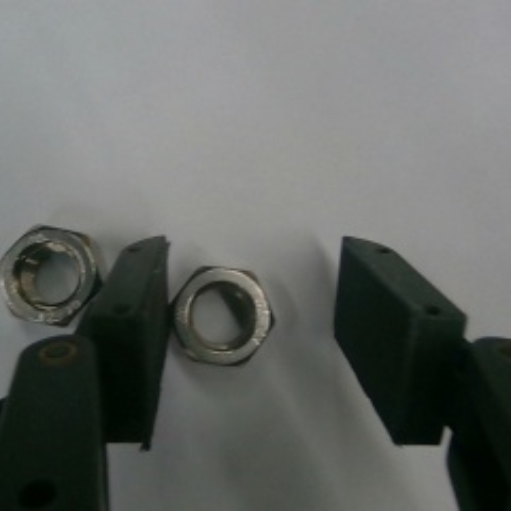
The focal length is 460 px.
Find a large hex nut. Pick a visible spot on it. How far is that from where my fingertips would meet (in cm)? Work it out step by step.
Where the fingertips would meet: pixel (248, 281), depth ≈ 11.2 cm
Large hex nut: pixel (47, 241), depth ≈ 9.9 cm
Ahead = object depth − fingertip depth = 9.9 − 11.2 = -1.3 cm
Right of the fingertips ≈ -4.4 cm
Down from the fingertips ≈ -0.9 cm
Total distance = √(ahead² + right² + down²) = √((-1.3)² + (-4.4)² + (-0.9)²) = 4.7 cm
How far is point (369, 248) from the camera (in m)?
0.089
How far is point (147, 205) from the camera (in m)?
0.114
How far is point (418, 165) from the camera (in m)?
0.117
